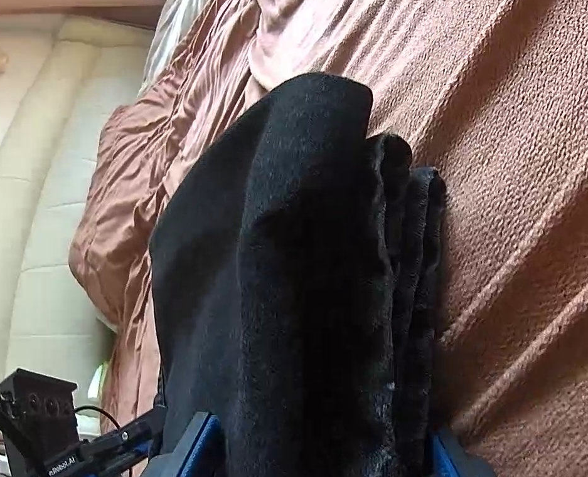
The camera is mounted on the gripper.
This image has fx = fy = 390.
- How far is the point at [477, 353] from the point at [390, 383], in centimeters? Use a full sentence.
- distance from the point at [477, 353] to the point at [390, 383] is roughly 3.1 centimeters
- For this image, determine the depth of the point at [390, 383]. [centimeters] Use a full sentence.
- From the viewpoint of this photo, the point at [390, 383] is 8.4 centimeters away.
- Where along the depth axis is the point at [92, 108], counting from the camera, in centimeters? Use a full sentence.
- The range from the camera to the point at [92, 108] is 128.9 centimeters.
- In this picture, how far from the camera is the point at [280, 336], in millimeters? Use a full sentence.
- The camera is separated from the point at [280, 336] by 86 millimeters.
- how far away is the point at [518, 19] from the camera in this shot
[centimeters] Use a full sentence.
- In camera coordinates, the point at [518, 19] has a depth of 10.0 centimeters.
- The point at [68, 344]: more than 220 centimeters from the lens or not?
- No
